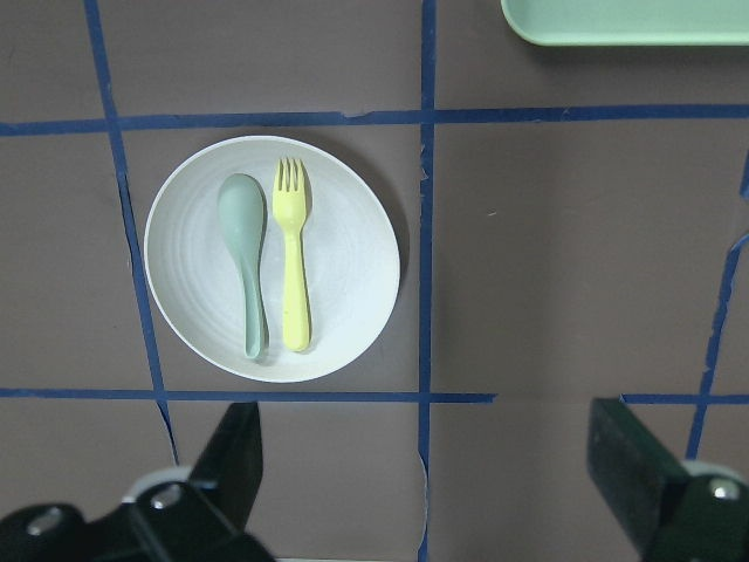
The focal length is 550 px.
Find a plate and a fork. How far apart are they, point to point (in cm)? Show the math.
Plate: pixel (352, 262), depth: about 44.2 cm
Fork: pixel (289, 187), depth: about 41.3 cm
Offset across the image: about 7.2 cm
Depth offset = 44.2 - 41.3 = 2.9 cm
Straight-line distance = sqrt(offset across the image^2 + depth offset^2) = sqrt(7.2^2 + 2.9^2) = 7.8 cm
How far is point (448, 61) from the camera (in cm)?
38.8
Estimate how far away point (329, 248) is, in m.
0.439
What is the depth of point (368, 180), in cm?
42.2
